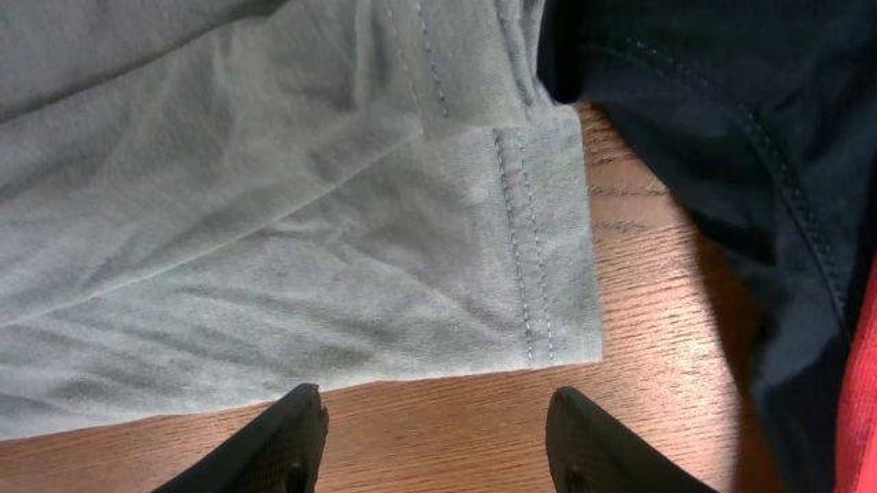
In the wrist camera image, the vertical offset of the cloth at (293, 204) from the gripper's pointing line is three centimetres up.
The cloth at (293, 204) appears at a camera distance of thirteen centimetres.
Laterally, the cloth at (293, 204) lies away from the gripper tips by four centimetres left.
